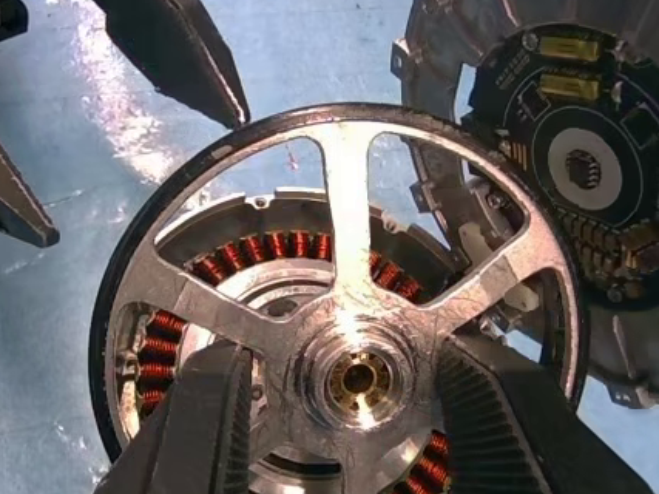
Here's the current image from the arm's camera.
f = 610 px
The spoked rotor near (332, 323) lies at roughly 9 cm from the camera.
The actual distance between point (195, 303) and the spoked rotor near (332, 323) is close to 2 cm.
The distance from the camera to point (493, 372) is 8 cm.
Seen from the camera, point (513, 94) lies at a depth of 12 cm.
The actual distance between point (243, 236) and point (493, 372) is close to 6 cm.
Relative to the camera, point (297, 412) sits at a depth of 9 cm.
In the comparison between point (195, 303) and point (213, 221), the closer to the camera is point (195, 303).
